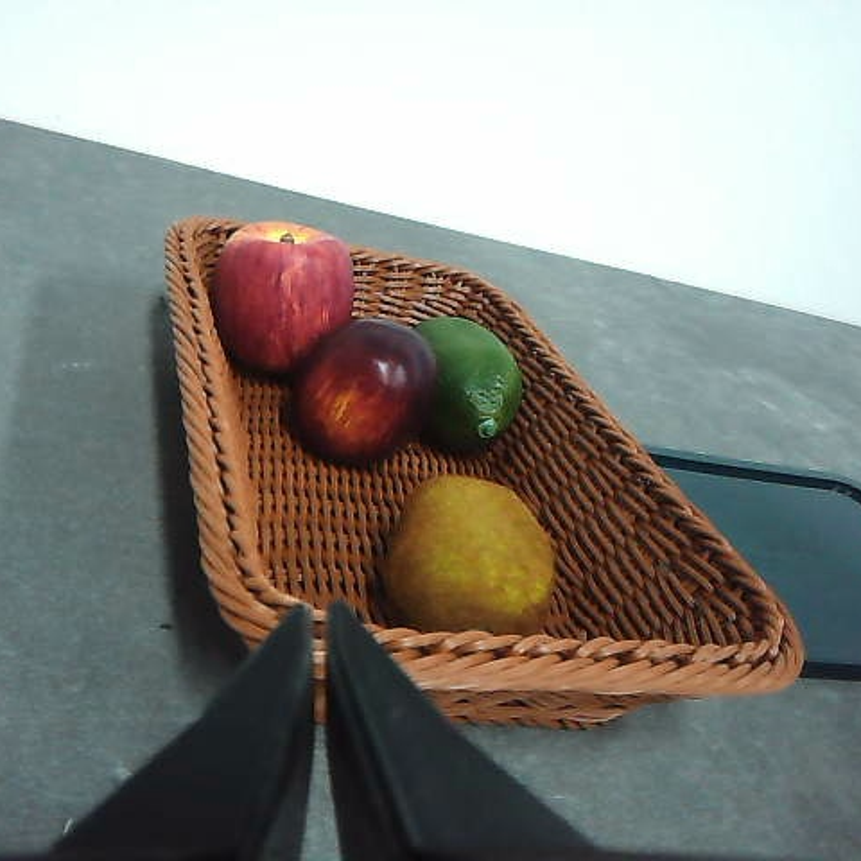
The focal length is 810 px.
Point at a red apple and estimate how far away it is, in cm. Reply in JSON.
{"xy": [284, 277], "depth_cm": 36.6}
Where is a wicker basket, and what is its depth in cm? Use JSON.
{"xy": [662, 614], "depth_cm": 29.3}
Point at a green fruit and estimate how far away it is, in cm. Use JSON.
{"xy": [479, 377], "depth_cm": 36.9}
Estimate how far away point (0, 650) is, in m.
0.242
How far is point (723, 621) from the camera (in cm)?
27.4
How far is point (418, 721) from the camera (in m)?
0.087
